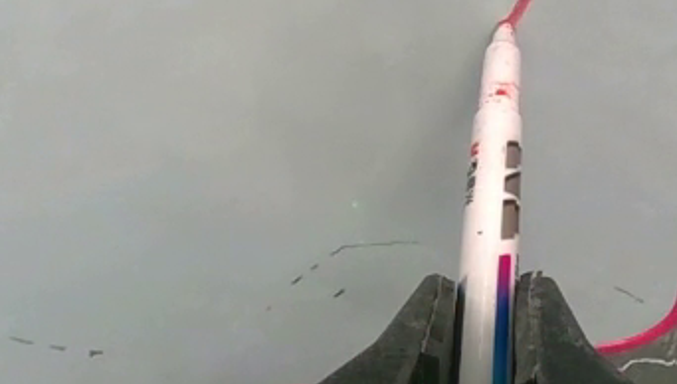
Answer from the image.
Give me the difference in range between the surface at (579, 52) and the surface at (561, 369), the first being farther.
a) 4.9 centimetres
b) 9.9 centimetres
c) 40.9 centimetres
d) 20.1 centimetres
b
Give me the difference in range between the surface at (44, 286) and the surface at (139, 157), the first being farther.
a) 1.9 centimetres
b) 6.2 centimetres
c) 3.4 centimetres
c
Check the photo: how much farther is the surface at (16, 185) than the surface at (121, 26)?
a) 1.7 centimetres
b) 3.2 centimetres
b
